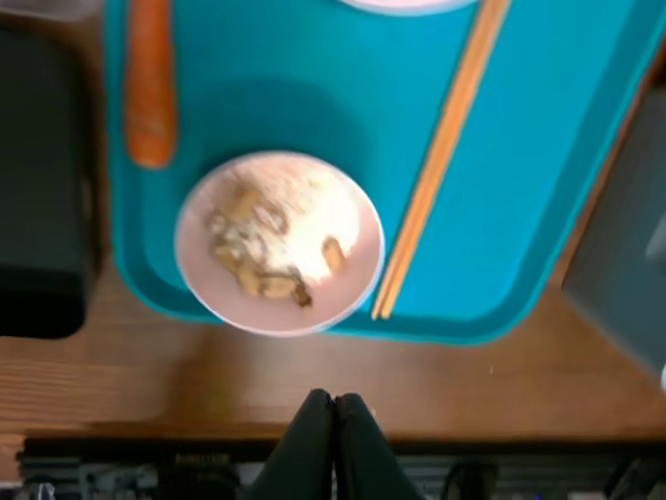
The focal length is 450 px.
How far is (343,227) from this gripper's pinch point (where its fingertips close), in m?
0.20

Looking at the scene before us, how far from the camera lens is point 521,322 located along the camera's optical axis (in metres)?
0.37

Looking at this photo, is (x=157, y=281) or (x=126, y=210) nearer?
(x=126, y=210)

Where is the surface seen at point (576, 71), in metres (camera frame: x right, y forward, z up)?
(0.150, 0.274, 0.109)

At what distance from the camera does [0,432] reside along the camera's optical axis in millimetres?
376

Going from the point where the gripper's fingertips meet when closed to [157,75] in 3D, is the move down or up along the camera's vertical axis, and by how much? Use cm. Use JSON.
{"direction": "up", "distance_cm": 12.5}

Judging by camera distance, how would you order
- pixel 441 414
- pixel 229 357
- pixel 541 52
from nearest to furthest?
pixel 541 52 → pixel 229 357 → pixel 441 414

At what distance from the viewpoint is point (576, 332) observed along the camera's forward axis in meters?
0.38

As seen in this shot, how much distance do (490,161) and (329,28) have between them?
13.3 cm

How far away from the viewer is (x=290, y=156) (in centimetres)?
25.0

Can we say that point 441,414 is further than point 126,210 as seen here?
Yes

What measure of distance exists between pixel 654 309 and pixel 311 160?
0.746 ft

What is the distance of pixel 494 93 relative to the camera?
10.86 inches

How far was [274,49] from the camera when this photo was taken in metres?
0.25

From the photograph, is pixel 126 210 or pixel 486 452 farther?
pixel 486 452

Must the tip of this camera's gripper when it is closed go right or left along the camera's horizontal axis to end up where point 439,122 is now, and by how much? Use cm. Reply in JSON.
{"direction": "right", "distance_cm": 6.6}

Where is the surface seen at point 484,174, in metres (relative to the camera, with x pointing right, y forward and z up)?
(0.102, 0.301, 0.051)

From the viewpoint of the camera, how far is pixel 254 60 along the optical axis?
0.840 feet

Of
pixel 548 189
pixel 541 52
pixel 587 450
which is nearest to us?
pixel 541 52

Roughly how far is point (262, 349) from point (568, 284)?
0.24 m

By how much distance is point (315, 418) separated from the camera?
0.08m

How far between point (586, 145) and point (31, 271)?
380 millimetres

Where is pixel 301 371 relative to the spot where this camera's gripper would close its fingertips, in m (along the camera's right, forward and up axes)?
(-0.025, 0.277, -0.066)

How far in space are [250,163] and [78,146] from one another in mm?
102

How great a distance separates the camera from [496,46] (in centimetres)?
26.3

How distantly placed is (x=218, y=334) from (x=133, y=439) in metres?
0.14

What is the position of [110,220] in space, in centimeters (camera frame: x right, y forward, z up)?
(-14.6, 29.6, 2.0)
